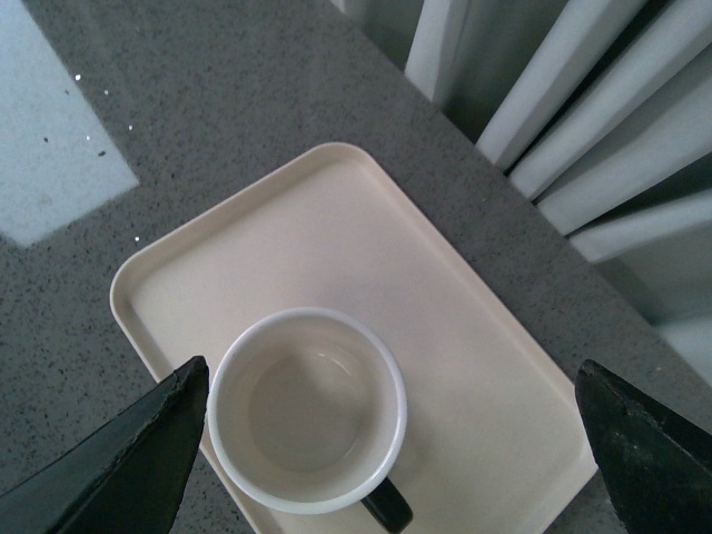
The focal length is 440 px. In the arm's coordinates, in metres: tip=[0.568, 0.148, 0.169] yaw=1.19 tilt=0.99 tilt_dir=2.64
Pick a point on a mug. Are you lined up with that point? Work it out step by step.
Mug: pixel (307, 411)
Where the gripper would land if it went straight down: (306, 445)
Error right in the picture ≈ -0.001 m
Error up in the picture ≈ 0.021 m
Picture right, in the arm's axes = (cos(yaw), sin(yaw)) = (cos(1.19), sin(1.19)) = (0.372, 0.928)
Picture up, in the arm's axes = (-sin(yaw), cos(yaw)) = (-0.928, 0.372)
Move = error right × picture right + error up × picture up = -0.001 × (0.372, 0.928) + 0.021 × (-0.928, 0.372) = (-0.020, 0.007) m
New position = tip + move = (0.568, 0.148) + (-0.020, 0.007) = (0.548, 0.155) m
Length of the move = √((-0.020)² + 0.007²) = 0.021 m
Lined up (within 0.02 m)? 0.021 ≥ 0.02, so no
